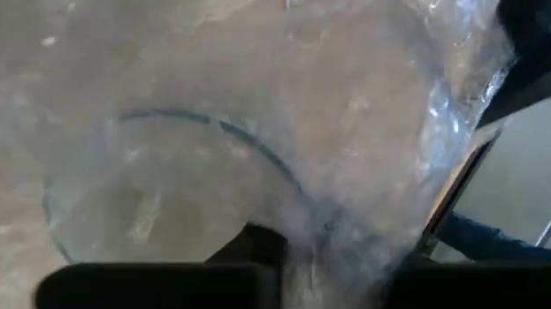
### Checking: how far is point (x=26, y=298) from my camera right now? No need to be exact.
Around 17 cm.

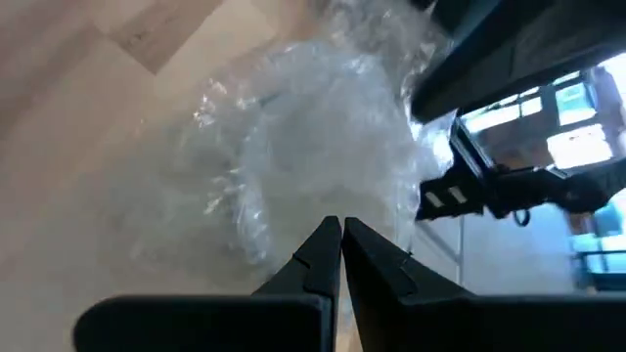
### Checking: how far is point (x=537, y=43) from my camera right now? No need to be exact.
Around 11 cm.

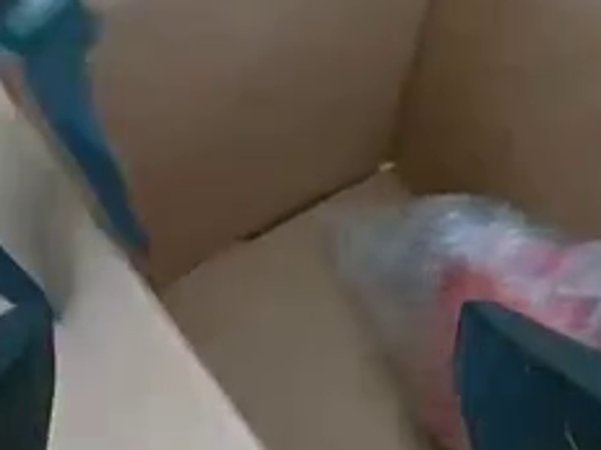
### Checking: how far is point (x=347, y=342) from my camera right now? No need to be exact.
Around 56 cm.

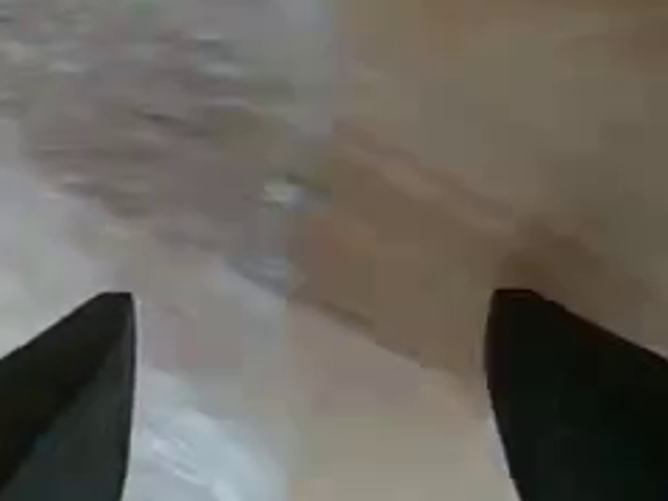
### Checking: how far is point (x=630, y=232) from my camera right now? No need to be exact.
Around 11 cm.

